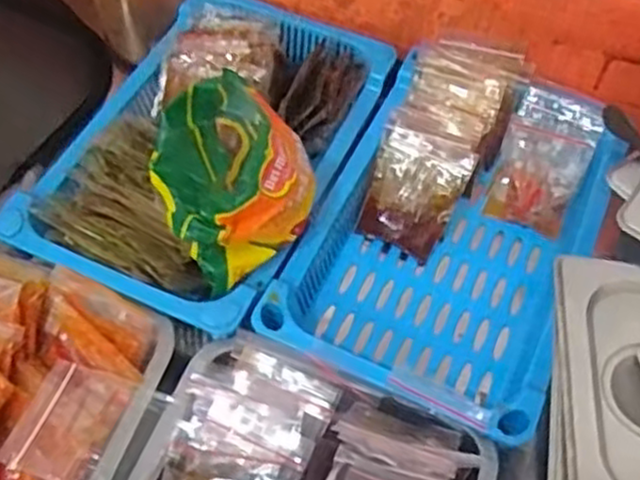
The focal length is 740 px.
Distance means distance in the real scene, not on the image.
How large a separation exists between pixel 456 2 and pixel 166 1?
0.257m

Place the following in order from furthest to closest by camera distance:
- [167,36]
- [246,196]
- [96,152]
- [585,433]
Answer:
[167,36]
[96,152]
[246,196]
[585,433]

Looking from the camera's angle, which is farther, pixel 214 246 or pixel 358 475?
pixel 214 246

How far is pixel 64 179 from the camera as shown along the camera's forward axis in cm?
57.2

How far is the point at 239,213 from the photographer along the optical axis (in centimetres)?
47.0

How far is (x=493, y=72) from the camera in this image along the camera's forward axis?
23.18 inches

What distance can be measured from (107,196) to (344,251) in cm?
18.5

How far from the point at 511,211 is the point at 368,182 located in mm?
120

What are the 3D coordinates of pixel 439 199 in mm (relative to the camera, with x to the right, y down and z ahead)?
(93, -32, 571)

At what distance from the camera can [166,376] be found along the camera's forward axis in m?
0.487

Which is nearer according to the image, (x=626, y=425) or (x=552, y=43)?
(x=626, y=425)

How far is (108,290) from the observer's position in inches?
19.91

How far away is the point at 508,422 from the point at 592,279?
0.105 m

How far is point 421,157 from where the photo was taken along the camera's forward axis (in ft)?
1.880

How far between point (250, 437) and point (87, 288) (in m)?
0.153

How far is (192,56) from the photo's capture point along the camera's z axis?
0.633m

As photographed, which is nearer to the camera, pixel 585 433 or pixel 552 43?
pixel 585 433

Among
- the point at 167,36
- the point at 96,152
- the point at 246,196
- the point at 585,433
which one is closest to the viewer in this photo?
the point at 585,433

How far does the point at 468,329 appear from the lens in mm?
555

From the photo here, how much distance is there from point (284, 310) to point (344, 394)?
7.0 cm

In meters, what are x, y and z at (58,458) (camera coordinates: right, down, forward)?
(-0.162, 0.136, 0.464)

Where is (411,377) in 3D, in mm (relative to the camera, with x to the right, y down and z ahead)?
(67, 100, 531)

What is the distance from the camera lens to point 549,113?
1.996 ft
